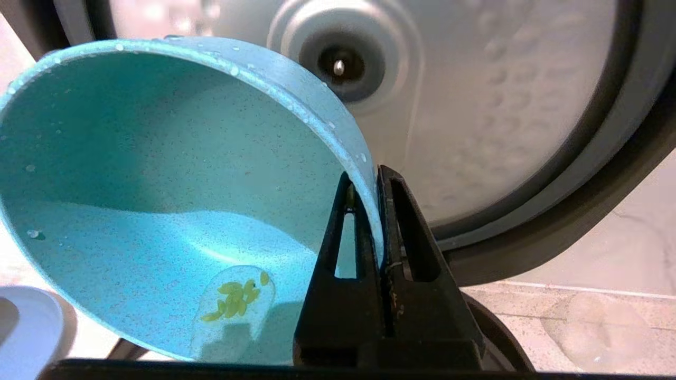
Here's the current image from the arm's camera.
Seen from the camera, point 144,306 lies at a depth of 6 inches.
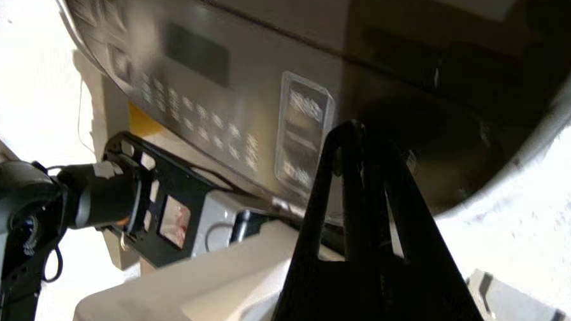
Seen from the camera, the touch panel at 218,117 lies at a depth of 6 inches.
